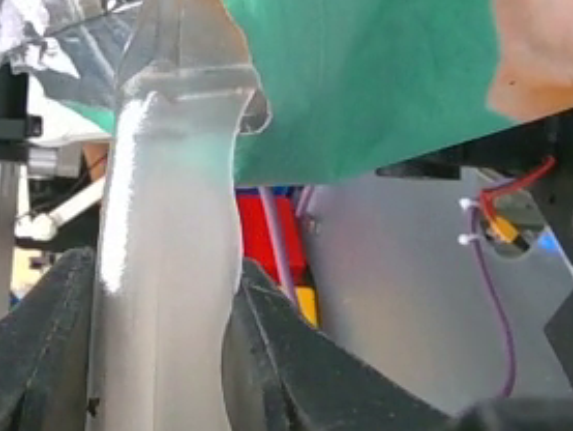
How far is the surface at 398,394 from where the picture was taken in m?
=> 0.085 meters.
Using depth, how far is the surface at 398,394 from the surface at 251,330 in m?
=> 0.024 meters.
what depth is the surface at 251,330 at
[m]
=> 0.103 meters.
